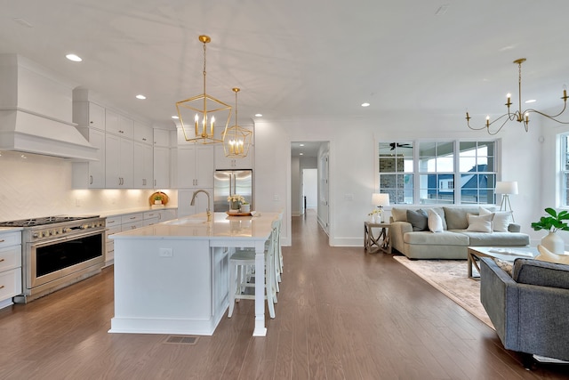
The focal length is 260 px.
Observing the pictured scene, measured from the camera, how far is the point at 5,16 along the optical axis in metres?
2.41

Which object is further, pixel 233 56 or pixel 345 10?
pixel 233 56

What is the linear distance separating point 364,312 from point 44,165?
4.83 metres

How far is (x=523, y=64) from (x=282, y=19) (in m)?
3.30

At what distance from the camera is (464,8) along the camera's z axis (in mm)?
2359

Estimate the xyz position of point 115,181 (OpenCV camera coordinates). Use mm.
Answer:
(-3142, -148, 4914)

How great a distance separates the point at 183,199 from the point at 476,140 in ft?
22.2

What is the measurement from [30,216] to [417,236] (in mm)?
6072

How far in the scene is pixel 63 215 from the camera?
4008mm

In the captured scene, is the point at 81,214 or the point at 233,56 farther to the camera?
the point at 81,214

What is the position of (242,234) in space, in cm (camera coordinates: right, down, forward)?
(-38, 40, 239)

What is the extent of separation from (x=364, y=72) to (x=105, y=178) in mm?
4624

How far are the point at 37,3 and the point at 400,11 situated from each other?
10.3ft

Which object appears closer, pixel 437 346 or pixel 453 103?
pixel 437 346

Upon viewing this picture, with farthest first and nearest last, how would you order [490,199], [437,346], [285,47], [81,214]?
1. [490,199]
2. [81,214]
3. [285,47]
4. [437,346]

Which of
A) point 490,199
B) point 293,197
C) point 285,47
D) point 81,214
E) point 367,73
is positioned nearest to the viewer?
point 285,47

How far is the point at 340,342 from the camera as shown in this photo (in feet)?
7.39

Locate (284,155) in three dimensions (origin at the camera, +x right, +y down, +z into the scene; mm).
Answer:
(-10, -782, 5973)

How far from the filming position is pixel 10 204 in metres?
3.46

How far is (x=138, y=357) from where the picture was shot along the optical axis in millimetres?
2037

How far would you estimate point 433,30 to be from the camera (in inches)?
106

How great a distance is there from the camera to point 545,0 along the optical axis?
228cm

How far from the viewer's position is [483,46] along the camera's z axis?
9.92 ft
